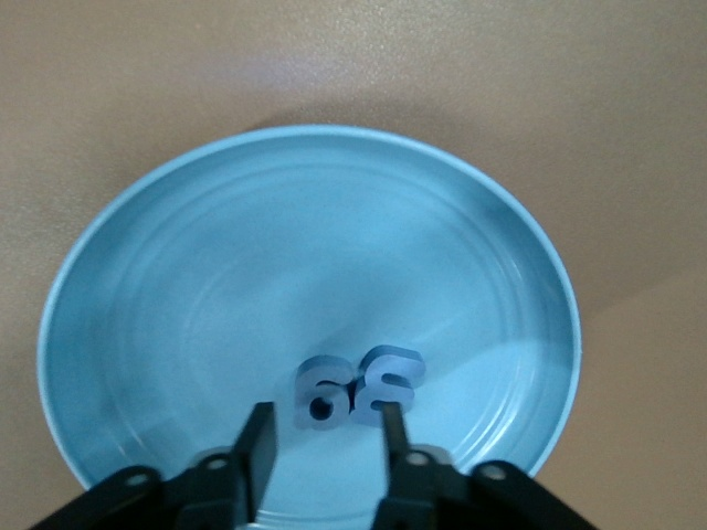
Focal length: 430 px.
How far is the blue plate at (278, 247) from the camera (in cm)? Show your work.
Real span ≈ 18.6 cm
Edges: (43, 318), (579, 335)
Span in pixels = sqrt((579 - 43)^2 + (335 - 318)^2) = 536 px
Depth = focal length * real span / span in pixels = 430 * 18.6 / 536 = 14.9 cm
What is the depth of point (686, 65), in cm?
15.4
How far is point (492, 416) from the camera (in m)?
0.19
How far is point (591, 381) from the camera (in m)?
0.20
